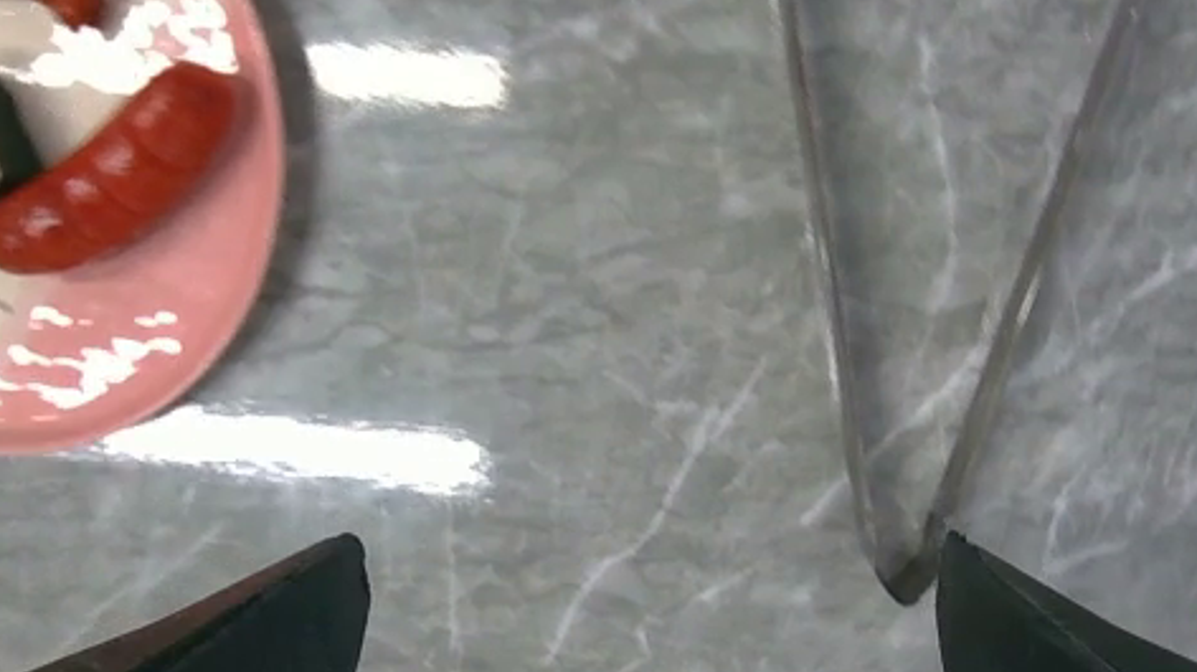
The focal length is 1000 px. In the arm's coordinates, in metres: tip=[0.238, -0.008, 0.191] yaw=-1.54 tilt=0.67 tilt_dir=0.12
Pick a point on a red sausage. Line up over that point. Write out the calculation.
Red sausage: at (90, 206)
Where the gripper would land: (712, 373)
Error right in the picture ~ -0.185 m
Error up in the picture ~ 0.056 m
Picture right, in the arm's axes = (cos(yaw), sin(yaw)) = (cos(-1.54), sin(-1.54)) = (0.031, -1.000)
Picture up, in the arm's axes = (-sin(yaw), cos(yaw)) = (1.000, 0.031)
Move = error right * picture right + error up * picture up = -0.185 * (0.031, -1.000) + 0.056 * (1.000, 0.031) = (0.050, 0.187) m
Target = tip + move = (0.238, -0.008) + (0.050, 0.187) = (0.288, 0.179) m
Length of the move = sqrt(0.050**2 + 0.187**2) = 0.194 m
Lined up already (within 0.02 m)? 0.194 >= 0.02, so no
